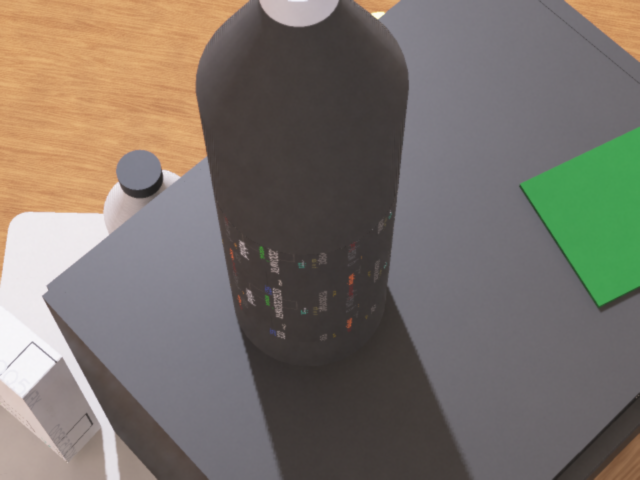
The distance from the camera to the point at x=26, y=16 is 2.14 metres.
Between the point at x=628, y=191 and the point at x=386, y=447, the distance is 0.21 metres.
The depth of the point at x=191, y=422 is 0.72 metres.
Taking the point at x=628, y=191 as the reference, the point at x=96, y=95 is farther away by 1.30 metres.
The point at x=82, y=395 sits 0.93 metres from the camera.
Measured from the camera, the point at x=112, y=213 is 0.90 metres away.
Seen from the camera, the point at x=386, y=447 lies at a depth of 0.71 metres.
